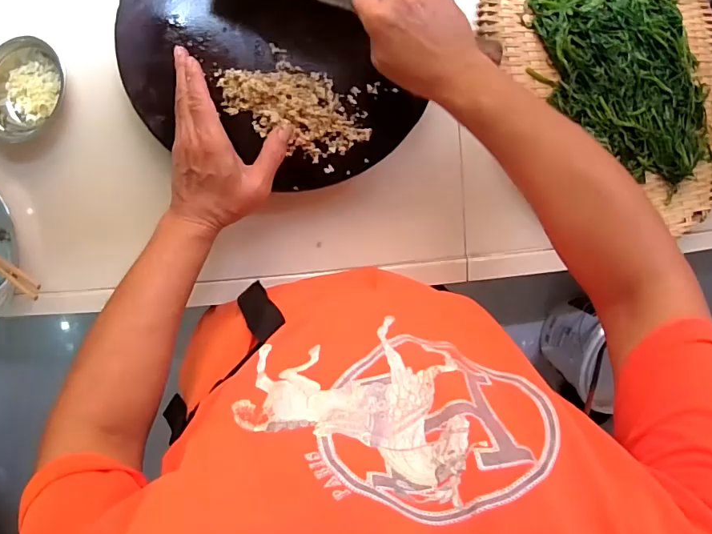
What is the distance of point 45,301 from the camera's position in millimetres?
542

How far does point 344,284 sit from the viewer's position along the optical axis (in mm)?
440

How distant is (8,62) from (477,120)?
57.6cm

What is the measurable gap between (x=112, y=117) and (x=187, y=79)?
182mm

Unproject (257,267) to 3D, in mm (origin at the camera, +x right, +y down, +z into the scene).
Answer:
(-117, 0, 579)

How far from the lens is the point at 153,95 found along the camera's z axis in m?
0.47

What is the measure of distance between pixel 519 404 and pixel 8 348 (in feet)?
5.30

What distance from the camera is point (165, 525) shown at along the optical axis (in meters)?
0.21

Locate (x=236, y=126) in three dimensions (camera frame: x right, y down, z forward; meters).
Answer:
(-0.124, -0.148, 0.492)

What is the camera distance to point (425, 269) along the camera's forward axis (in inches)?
23.82

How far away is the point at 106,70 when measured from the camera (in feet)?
1.72

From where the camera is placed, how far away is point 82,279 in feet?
1.84

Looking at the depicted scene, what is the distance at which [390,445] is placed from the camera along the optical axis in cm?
26.9

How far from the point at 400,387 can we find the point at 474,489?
0.10 metres

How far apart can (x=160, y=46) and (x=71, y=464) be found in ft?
1.38

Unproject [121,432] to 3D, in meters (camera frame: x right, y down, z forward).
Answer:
(-0.187, 0.140, 0.356)

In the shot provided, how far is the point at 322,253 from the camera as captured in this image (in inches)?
23.11

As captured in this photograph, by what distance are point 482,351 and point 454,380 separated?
2.68 inches
